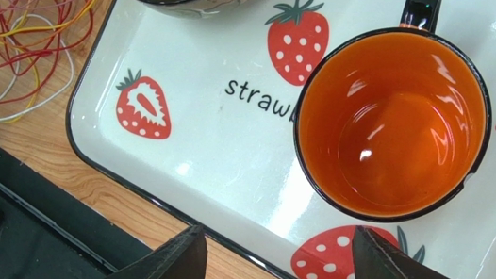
Taking rightward in the camera view as positive, is the sideways position of the orange mug minus that of the gripper negative or positive? Answer: positive
Which way, left or right, would I slide the gripper in a photo edit to move it away from the orange mug? Answer: left
